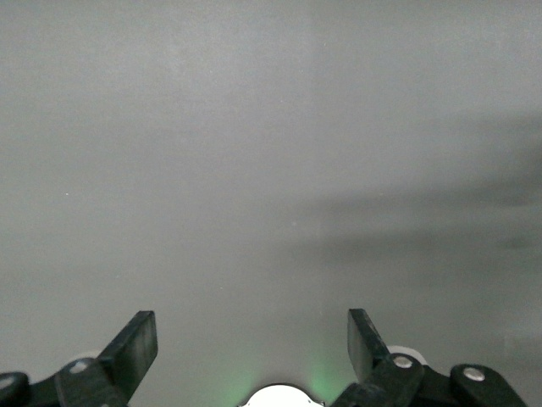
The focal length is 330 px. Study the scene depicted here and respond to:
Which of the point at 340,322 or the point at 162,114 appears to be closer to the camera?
the point at 162,114

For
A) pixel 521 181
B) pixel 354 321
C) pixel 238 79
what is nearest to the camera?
pixel 354 321

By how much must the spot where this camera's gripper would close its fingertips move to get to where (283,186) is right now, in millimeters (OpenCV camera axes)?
(27, -96, 394)

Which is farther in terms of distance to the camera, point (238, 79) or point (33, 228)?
point (33, 228)

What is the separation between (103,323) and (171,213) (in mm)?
271

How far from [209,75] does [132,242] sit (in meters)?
0.321

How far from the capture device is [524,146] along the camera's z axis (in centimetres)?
53.5

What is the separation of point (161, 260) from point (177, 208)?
10.7 centimetres

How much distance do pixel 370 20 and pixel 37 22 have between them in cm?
50.4

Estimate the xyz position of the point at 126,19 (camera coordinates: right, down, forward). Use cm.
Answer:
(-22.3, -28.5, 49.3)

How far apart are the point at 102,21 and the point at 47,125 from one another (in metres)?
0.191

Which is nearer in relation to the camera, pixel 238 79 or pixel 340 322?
pixel 238 79

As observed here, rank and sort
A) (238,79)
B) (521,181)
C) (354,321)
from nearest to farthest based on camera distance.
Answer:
(354,321) < (238,79) < (521,181)

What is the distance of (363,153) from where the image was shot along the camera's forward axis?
542mm

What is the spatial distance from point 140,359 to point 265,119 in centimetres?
44.7

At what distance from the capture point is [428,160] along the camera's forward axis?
54.3 centimetres

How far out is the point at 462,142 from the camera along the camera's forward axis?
534mm

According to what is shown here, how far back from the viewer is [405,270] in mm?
596

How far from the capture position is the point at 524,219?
0.567 meters

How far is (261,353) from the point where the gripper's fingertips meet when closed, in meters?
0.533

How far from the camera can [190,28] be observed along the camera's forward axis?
0.495 m

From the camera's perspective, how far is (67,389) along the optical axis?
9.4cm

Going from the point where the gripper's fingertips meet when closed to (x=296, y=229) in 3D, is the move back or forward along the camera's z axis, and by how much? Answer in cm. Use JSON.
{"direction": "forward", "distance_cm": 41.4}

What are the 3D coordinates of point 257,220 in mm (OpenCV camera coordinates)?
(-27, 22, 575)

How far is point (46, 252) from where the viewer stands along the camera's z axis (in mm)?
597

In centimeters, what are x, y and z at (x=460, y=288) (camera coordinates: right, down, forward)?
(34.6, 15.1, 60.3)

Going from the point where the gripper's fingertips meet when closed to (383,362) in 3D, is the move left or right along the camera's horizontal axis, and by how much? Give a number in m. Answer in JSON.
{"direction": "right", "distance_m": 0.046}
